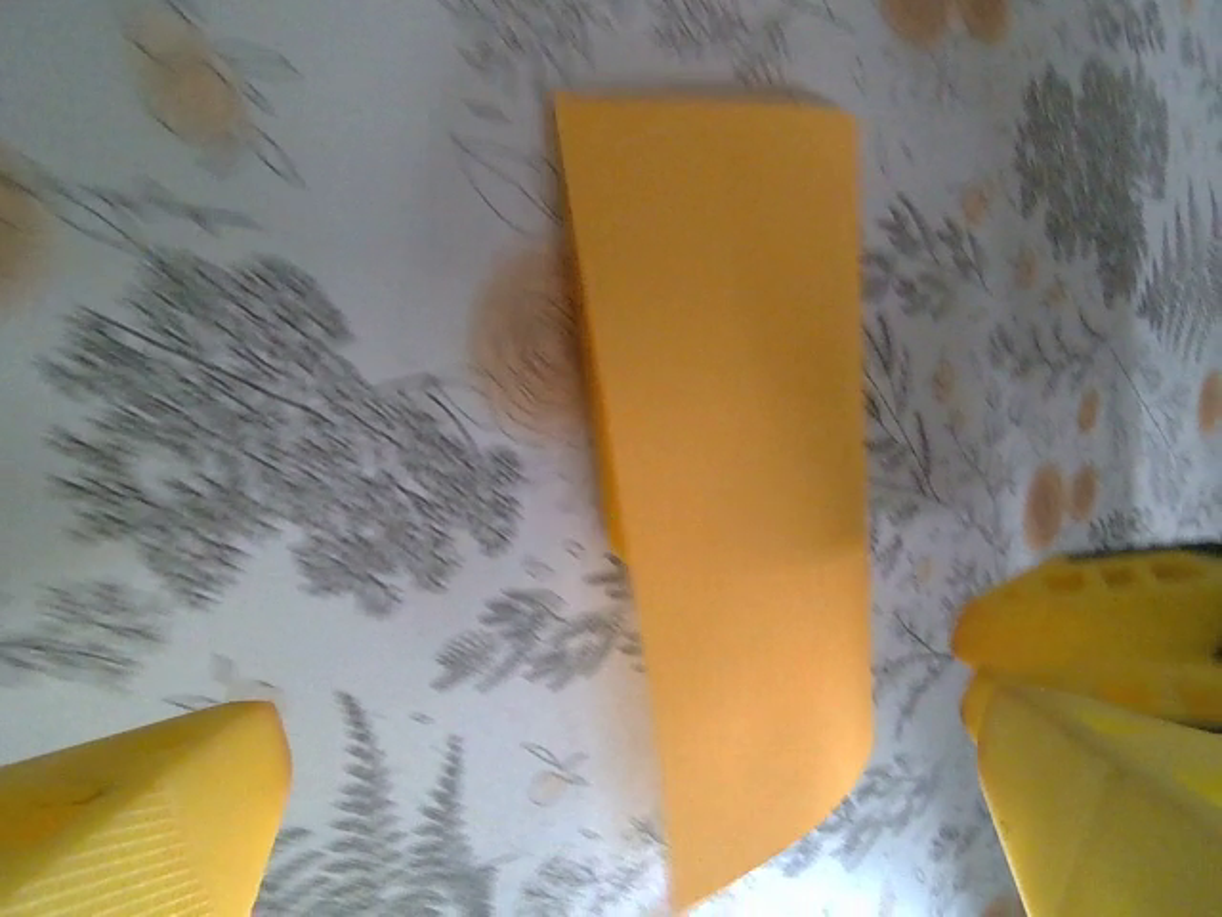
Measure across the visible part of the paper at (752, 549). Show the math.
Real size ≈ 21.7 cm
Endpoints: (702, 98), (785, 846)
Apparent size = √((785 - 702)² + (846 - 98)²) = 753 px
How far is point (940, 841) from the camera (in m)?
0.305
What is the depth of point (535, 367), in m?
0.162
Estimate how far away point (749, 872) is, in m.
0.226
